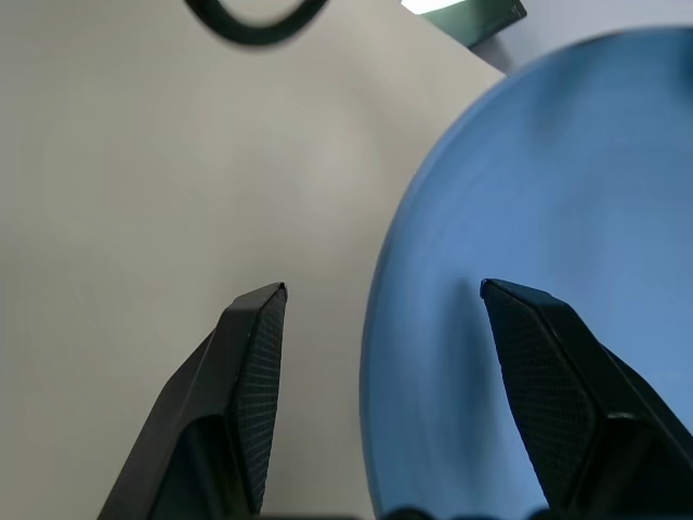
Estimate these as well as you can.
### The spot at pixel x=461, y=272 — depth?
0.110 m

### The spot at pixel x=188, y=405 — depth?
0.062 m

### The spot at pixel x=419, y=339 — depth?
0.101 m

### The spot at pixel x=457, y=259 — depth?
0.110 m

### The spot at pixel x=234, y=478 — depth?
0.066 m

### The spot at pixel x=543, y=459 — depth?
0.075 m

